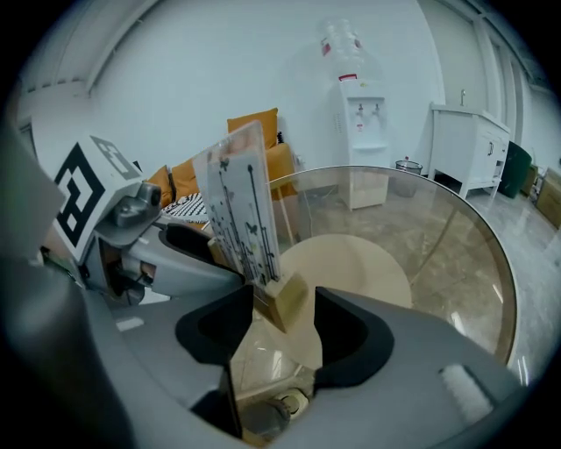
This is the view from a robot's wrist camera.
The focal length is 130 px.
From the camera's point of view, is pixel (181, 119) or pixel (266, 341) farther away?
Pixel (181, 119).
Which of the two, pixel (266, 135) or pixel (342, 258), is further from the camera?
Pixel (266, 135).
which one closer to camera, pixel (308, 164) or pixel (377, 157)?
Pixel (377, 157).
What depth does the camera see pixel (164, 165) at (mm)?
Approx. 1067 mm.
